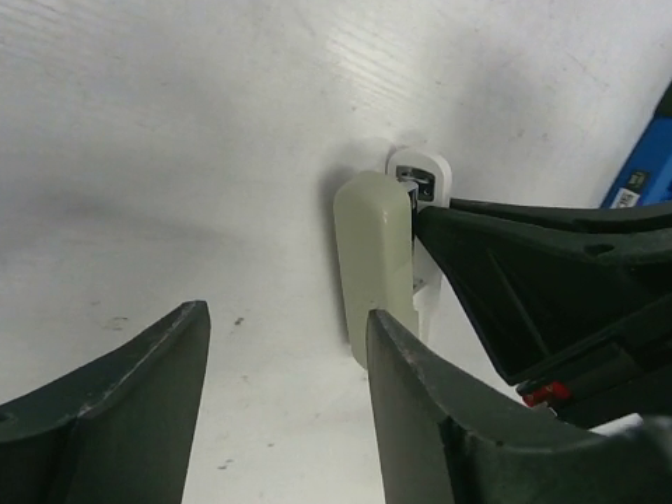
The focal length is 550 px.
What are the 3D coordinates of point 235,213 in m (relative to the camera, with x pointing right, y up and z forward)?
(-0.039, 0.015, 0.211)

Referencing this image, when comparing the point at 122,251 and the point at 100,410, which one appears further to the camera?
the point at 122,251

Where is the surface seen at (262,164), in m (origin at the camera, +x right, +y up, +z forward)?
(-0.028, 0.033, 0.210)

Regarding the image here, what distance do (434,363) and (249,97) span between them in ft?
0.425

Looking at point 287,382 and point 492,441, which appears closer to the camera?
point 492,441

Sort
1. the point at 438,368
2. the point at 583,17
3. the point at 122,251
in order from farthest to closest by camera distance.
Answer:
the point at 583,17
the point at 122,251
the point at 438,368

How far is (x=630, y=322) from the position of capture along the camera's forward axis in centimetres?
18.1

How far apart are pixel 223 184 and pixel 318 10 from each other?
0.235 ft

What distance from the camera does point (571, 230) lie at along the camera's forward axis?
216mm

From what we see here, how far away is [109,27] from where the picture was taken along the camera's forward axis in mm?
158

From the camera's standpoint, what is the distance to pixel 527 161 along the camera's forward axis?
316 mm

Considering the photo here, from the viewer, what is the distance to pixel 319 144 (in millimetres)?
223

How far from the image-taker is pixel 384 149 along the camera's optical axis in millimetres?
245

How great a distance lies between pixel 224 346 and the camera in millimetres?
234

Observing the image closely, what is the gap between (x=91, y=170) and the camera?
0.171m

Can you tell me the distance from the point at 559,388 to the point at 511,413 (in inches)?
5.52

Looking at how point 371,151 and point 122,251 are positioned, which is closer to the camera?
point 122,251

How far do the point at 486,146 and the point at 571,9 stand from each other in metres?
0.082

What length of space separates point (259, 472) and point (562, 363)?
0.162m

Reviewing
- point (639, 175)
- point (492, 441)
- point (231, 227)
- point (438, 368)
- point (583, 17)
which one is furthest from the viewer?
point (639, 175)

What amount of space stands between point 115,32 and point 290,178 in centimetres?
8.5

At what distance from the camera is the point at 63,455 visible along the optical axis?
61 mm

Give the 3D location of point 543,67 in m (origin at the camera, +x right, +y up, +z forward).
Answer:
(0.108, 0.096, 0.292)
